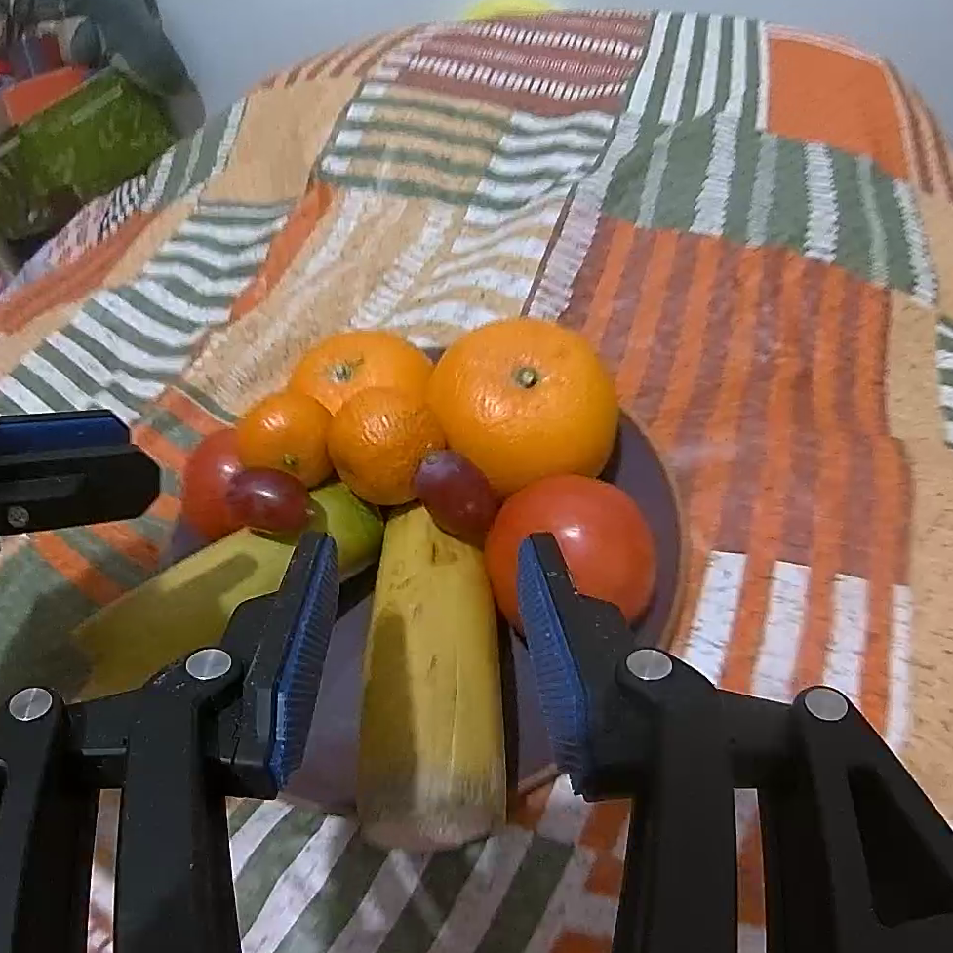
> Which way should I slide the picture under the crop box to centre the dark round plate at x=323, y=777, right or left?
right
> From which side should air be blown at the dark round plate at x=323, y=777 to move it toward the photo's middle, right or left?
left
